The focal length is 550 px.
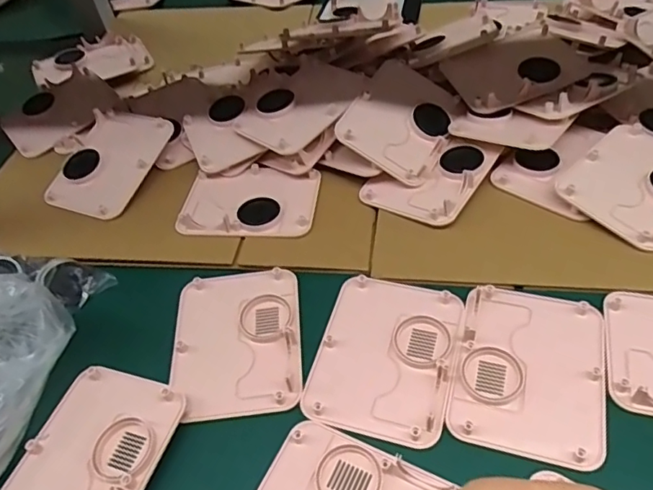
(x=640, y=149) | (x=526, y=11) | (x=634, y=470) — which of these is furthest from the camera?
(x=526, y=11)

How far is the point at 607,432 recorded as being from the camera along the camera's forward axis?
0.35 metres

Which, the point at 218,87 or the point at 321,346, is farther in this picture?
the point at 218,87

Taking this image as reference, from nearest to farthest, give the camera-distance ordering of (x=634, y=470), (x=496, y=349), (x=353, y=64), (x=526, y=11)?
(x=634, y=470) → (x=496, y=349) → (x=353, y=64) → (x=526, y=11)

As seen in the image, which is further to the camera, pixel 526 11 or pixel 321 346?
pixel 526 11

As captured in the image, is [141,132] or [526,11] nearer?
[141,132]

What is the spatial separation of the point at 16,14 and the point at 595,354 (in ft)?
3.61

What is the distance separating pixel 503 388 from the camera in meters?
0.37

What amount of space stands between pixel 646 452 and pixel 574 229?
0.602 feet

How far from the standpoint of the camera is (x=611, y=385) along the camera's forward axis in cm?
36.6

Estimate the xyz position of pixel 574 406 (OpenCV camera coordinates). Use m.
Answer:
(0.162, 0.106, 0.359)

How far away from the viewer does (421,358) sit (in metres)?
0.40

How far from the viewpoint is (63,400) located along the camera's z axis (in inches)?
15.76

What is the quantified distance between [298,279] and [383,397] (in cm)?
12.4

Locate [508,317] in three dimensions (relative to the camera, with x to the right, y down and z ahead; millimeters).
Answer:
(136, 54, 409)

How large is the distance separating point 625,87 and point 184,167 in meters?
0.45

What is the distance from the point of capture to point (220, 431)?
374 mm

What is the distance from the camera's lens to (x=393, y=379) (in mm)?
387

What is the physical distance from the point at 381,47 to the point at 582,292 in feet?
1.22

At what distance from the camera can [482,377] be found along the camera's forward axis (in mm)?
380

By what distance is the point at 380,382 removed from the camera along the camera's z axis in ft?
1.26

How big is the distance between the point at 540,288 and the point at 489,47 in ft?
0.93

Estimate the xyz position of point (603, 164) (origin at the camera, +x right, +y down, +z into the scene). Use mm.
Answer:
(246, -71, 488)
